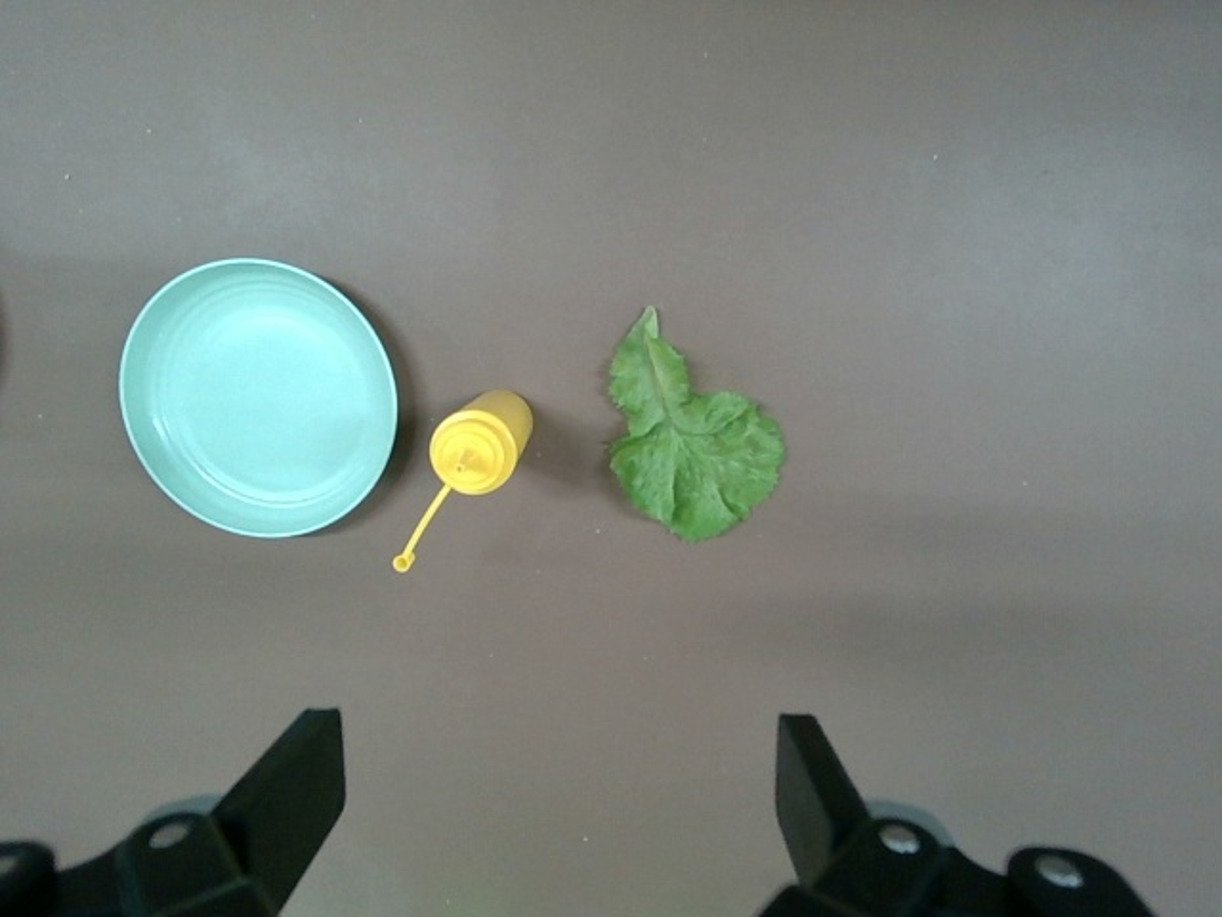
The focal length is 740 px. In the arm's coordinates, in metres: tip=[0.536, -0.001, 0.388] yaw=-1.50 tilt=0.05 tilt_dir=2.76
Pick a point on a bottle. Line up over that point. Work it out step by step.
Bottle: at (480, 446)
Where the gripper would land: (608, 458)
Offset right in the image ≈ -0.065 m
Offset up in the image ≈ 0.030 m
Image right, in the arm's axes = (cos(yaw), sin(yaw)) = (cos(-1.50), sin(-1.50)) = (0.071, -0.997)
Image up, in the arm's axes = (-sin(yaw), cos(yaw)) = (0.997, 0.071)
Move = offset right × image right + offset up × image up = -0.065 × (0.071, -0.997) + 0.030 × (0.997, 0.071) = (0.025, 0.067) m
Goal = tip + move = (0.536, -0.001) + (0.025, 0.067) = (0.561, 0.066) m
Length of the move = √(0.025² + 0.067²) = 0.072 m
Lined up to begin with (within 0.02 m)? 0.072 ≥ 0.02, so no
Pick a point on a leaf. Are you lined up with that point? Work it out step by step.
Leaf: at (692, 436)
Where the gripper would land: (608, 458)
Offset right in the image ≈ 0.061 m
Offset up in the image ≈ 0.016 m
Image right, in the arm's axes = (cos(yaw), sin(yaw)) = (cos(-1.50), sin(-1.50)) = (0.071, -0.997)
Image up, in the arm's axes = (-sin(yaw), cos(yaw)) = (0.997, 0.071)
Move = offset right × image right + offset up × image up = 0.061 × (0.071, -0.997) + 0.016 × (0.997, 0.071) = (0.020, -0.060) m
Goal = tip + move = (0.536, -0.001) + (0.020, -0.060) = (0.556, -0.061) m
Length of the move = √(0.020² + (-0.060)²) = 0.063 m
Lined up (within 0.02 m)? 0.063 ≥ 0.02, so no
